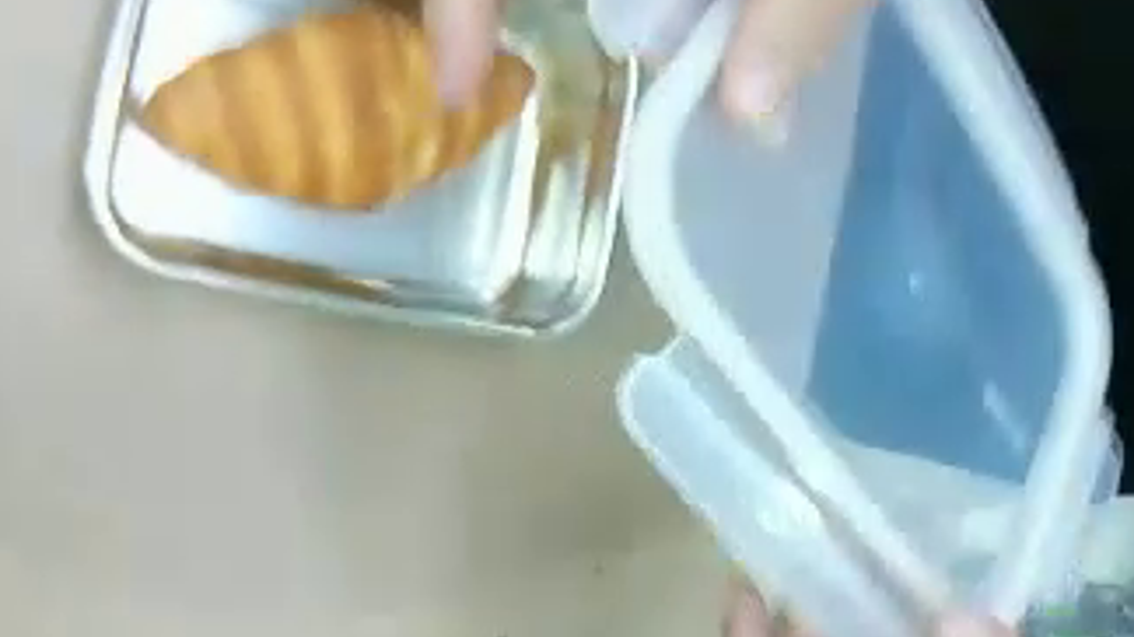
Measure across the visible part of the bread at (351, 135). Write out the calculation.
Actual size ≈ 6.9 cm
Opposite edges: (304, 20), (380, 204)
Size in the image = √((380 - 304)² + (204 - 20)²) = 199 px
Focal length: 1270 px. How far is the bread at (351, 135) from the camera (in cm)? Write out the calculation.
Depth = focal length · actual size / size in the image = 1270 · 6.9 / 199 = 44.0 cm
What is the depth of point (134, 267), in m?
0.414
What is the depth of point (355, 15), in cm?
41.9
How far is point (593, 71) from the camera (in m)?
0.512
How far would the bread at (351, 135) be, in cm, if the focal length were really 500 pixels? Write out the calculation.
Depth = focal length · actual size / size in the image = 500 · 6.9 / 199 = 17.3 cm
